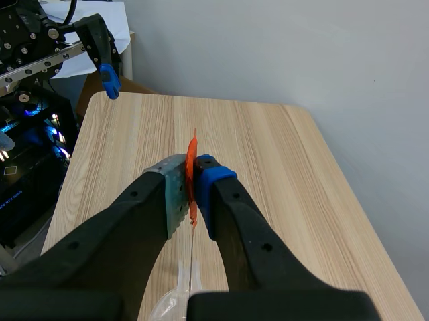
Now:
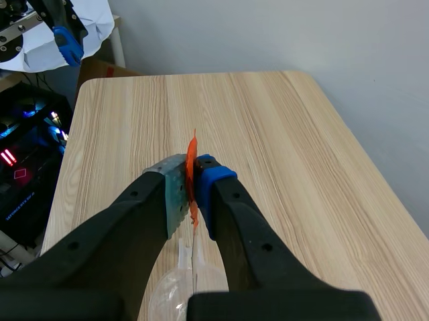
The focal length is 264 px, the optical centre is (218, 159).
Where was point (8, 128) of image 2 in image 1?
[7, 124]
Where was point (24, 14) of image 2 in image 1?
[70, 43]
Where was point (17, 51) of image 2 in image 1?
[55, 72]
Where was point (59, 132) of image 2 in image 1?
[56, 132]
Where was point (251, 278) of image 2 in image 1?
on the gripper
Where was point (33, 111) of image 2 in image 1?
[35, 110]
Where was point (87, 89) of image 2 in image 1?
[97, 100]
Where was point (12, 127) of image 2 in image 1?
[12, 124]
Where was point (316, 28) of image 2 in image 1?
[318, 71]
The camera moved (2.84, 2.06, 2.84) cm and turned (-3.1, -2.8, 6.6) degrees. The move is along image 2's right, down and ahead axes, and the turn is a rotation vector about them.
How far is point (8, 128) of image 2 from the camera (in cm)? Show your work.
In image 1: (7, 124)
Lens distortion: small
Corrected for the turn = (7, 124) rotated by (3.1, 2.8, -6.6) degrees = (23, 134)
Disparity in x = 23 - 8 = 15 px
Pixels from centre = 23 - 218 = -195 px
Depth = (focal length · move right - pixels from centre · move ahead) / disparity = (264 · 2.84 - (-195) · 2.84) / 15 = (749.76 - (-553.8)) / 15 = 1303.56 / 15 = 86.9 cm
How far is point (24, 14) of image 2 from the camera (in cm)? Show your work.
In image 1: (70, 43)
Lens distortion: small
Corrected for the turn = (70, 43) rotated by (3.1, 2.8, -6.6) degrees = (70, 46)
Disparity in x = 70 - 24 = 46 px
Pixels from centre = 70 - 218 = -148 px
Depth = (focal length · move right - pixels from centre · move ahead) / disparity = (264 · 2.84 - (-148) · 2.84) / 46 = (749.76 - (-420.32)) / 46 = 1170.08 / 46 = 25.4 cm
